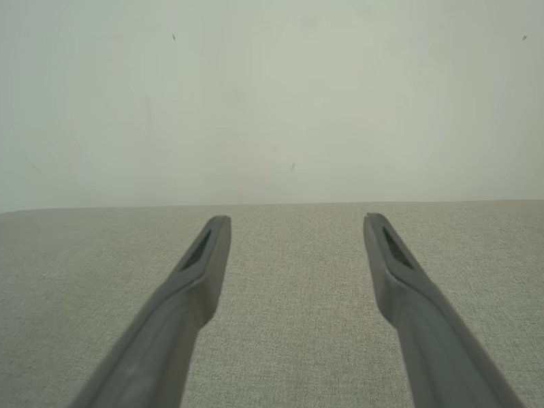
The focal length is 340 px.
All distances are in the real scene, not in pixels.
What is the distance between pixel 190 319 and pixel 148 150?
0.683 m

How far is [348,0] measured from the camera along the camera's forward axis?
0.517m

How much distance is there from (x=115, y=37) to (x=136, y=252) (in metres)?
0.443

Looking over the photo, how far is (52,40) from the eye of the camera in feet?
2.179

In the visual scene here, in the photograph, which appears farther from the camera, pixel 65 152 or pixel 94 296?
pixel 65 152

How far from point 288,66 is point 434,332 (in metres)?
0.574

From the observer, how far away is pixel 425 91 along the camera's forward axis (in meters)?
0.536

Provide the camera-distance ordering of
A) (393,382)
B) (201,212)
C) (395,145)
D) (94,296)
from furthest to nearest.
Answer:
(395,145)
(201,212)
(94,296)
(393,382)

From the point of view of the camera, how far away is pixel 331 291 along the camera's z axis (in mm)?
289

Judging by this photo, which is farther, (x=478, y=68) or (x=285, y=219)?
(x=478, y=68)

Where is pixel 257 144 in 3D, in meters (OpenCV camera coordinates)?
(-0.027, -0.115, 0.645)

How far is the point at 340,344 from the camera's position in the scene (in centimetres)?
23.8

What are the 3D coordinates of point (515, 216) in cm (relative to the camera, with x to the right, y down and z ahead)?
(30.0, 1.4, 37.7)

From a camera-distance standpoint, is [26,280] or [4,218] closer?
[26,280]

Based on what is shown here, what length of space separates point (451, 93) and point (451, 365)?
1.898 ft

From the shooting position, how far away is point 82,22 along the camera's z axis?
2.085 feet

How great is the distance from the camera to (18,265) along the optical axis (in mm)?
406

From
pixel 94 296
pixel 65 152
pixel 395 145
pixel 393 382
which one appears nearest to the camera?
pixel 393 382

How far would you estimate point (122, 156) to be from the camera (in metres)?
0.728

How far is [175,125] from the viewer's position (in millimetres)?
671

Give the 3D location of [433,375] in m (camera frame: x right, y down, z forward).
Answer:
(0.031, 0.034, 0.061)

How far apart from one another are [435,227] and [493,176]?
11.46 inches

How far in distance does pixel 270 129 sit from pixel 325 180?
0.465 feet
